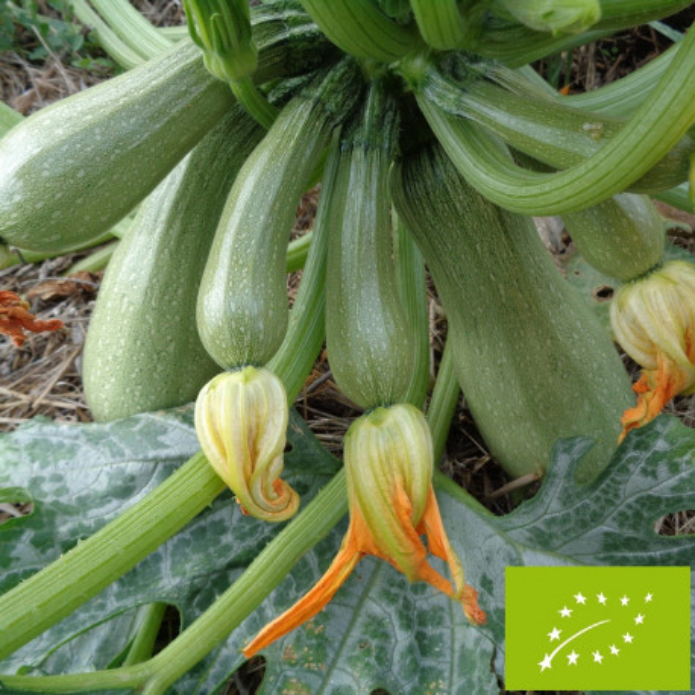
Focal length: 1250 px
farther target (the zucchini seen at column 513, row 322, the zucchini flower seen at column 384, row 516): the zucchini
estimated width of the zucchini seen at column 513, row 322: 3.0 inches
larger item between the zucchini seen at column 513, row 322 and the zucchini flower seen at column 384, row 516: the zucchini
